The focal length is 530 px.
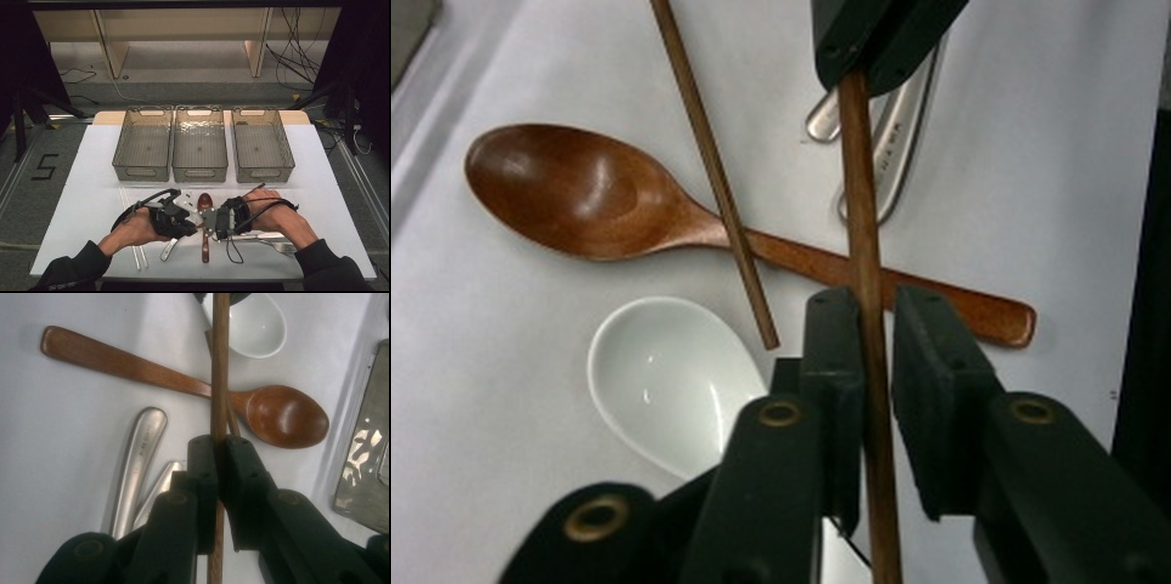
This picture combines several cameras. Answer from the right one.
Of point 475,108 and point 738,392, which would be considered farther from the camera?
point 475,108

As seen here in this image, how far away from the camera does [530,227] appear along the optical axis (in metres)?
0.168

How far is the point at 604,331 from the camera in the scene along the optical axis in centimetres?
14.9

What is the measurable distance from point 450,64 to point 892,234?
0.167m

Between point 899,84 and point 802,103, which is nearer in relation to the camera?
point 899,84

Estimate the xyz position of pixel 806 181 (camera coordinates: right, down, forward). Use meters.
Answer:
(0.009, -0.038, 0.184)

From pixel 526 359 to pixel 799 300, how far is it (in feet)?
0.284

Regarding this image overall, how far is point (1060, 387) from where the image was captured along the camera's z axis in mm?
162

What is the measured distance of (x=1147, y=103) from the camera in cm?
18.8

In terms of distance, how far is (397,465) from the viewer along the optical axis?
164 mm

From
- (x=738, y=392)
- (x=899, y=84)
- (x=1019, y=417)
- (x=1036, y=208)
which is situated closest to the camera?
(x=1019, y=417)

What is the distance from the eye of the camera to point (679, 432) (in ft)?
0.503

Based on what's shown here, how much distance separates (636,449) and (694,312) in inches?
1.61

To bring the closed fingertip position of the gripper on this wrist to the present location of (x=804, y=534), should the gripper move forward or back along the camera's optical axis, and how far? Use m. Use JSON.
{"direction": "back", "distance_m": 0.061}

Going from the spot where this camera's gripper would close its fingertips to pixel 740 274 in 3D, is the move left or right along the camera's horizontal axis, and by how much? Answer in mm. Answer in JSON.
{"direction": "left", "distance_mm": 32}

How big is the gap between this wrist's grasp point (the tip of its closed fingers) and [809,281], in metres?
0.064

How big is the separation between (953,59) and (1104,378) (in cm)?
12.7

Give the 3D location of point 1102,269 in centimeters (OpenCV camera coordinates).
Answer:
(11.0, -0.8, 17.2)

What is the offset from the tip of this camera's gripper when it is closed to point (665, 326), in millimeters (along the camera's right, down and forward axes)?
(-52, 2, 41)

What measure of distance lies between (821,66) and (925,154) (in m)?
0.084

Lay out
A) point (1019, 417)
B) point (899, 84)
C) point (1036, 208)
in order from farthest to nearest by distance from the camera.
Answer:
point (1036, 208) → point (899, 84) → point (1019, 417)

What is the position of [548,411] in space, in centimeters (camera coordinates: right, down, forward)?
(-7.0, 3.7, 16.7)

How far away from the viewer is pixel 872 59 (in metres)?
0.112

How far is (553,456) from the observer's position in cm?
16.4

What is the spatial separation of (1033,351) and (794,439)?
12.9 cm

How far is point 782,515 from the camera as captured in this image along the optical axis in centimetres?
5.4

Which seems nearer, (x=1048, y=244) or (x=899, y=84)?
(x=899, y=84)
